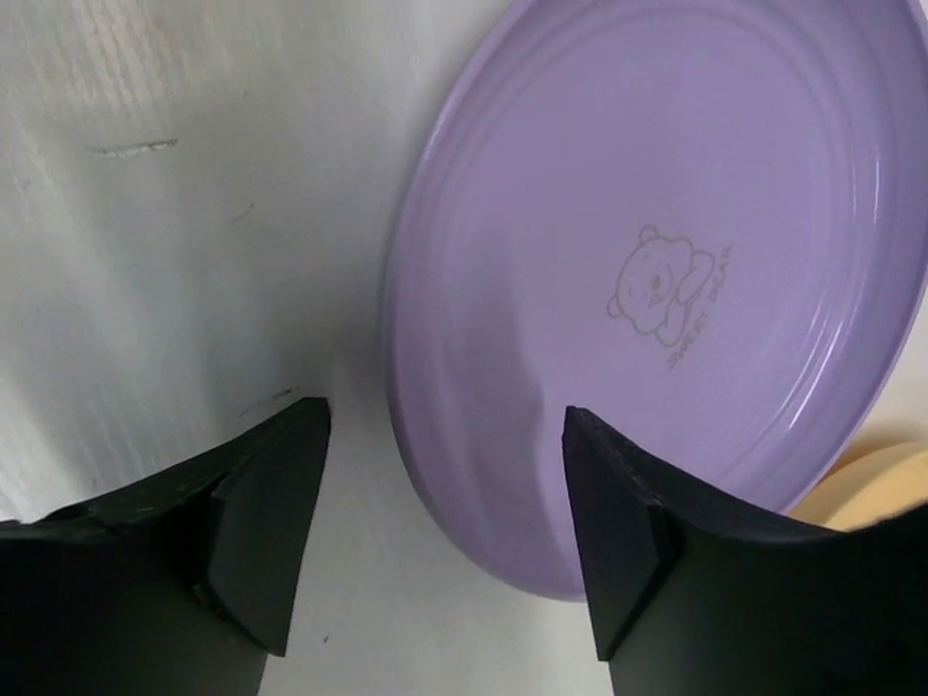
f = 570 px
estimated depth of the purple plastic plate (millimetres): 181
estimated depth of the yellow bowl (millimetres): 268
